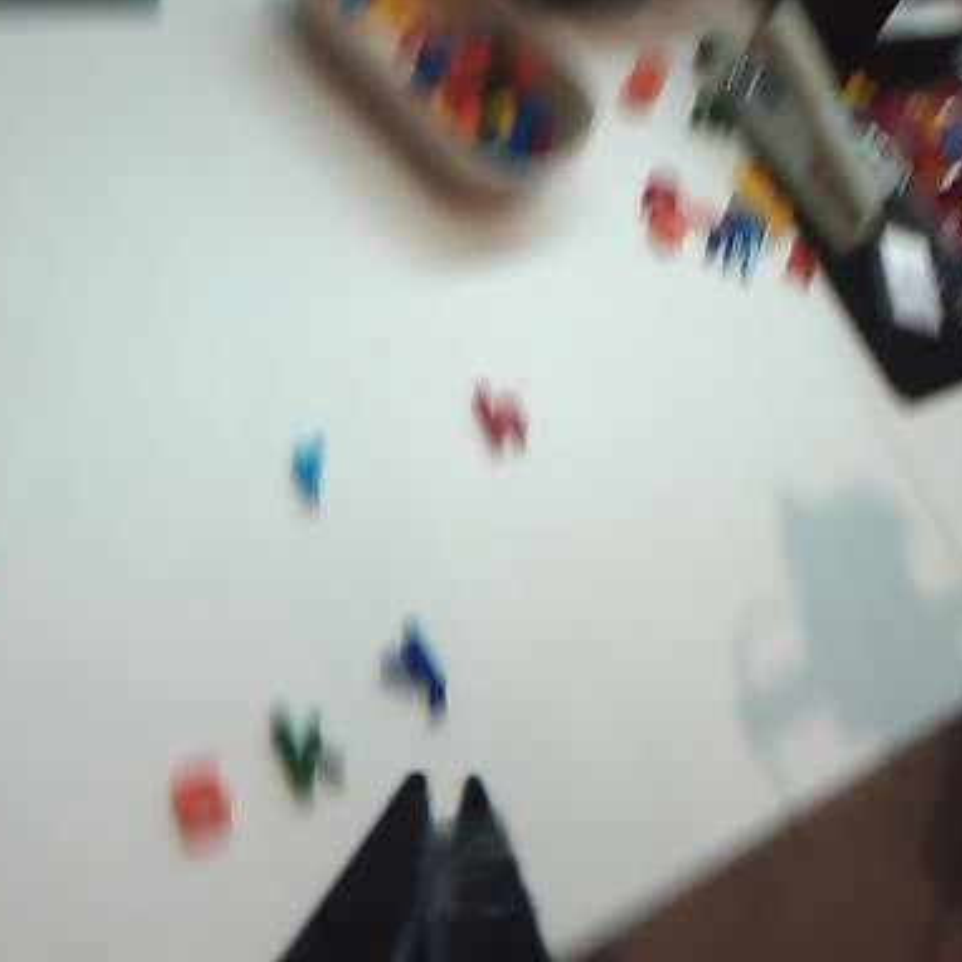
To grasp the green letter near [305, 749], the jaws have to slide left.
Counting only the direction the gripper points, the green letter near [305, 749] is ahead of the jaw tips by 25.7 cm.
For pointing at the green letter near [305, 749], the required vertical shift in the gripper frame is down.
